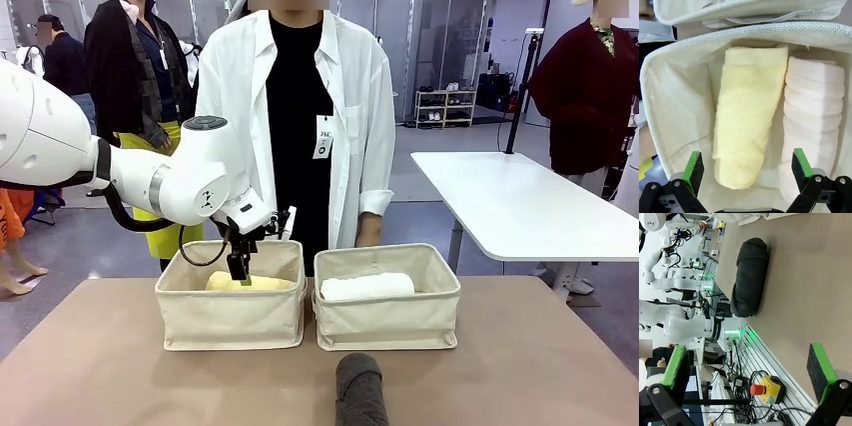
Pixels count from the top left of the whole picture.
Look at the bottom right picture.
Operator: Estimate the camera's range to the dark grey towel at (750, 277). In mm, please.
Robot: Roughly 545 mm from the viewpoint.
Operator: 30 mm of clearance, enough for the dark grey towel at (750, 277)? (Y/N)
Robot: N.
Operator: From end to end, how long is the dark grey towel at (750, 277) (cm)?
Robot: That's around 21.3 cm.
